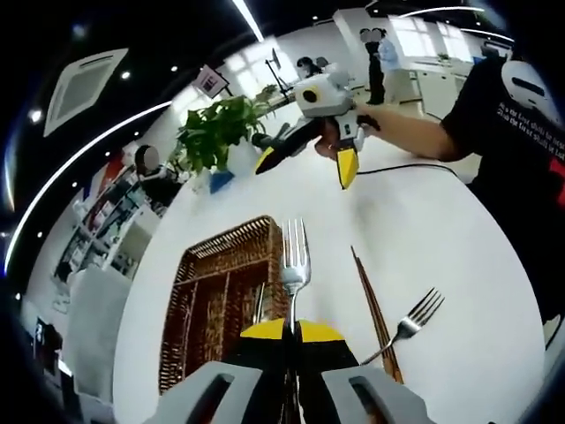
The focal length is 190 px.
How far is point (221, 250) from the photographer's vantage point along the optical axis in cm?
38.9

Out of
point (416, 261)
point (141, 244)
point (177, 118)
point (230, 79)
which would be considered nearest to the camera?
point (416, 261)

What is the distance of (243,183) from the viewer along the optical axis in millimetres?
612

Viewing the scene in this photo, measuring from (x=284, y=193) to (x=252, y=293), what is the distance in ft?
0.834

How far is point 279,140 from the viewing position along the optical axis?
27.6cm

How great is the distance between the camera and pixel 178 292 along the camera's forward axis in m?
0.327

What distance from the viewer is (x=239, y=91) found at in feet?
11.548

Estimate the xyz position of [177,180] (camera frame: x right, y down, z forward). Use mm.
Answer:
(-871, -366, 1184)

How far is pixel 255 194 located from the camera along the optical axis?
0.516m

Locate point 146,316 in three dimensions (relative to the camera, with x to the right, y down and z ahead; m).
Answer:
(-0.447, 0.269, 0.392)

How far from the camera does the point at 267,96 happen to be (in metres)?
3.107

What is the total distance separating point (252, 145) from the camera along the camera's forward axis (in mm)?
672

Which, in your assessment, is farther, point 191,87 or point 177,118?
point 177,118

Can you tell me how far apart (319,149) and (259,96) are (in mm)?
3959

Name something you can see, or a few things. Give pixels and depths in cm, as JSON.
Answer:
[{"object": "potted plant", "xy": [216, 131], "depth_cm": 49.7}, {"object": "brown wicker basket", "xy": [216, 305], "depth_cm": 30.1}, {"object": "silver fork", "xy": [295, 254], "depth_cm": 14.7}, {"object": "white table", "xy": [441, 230], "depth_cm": 21.4}]

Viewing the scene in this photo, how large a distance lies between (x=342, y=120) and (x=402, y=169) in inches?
7.71

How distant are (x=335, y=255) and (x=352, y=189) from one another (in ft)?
0.502

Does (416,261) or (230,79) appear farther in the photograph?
(230,79)
